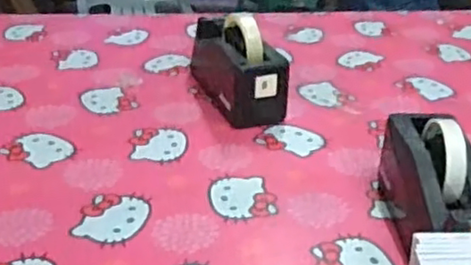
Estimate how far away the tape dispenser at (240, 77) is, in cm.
93.1
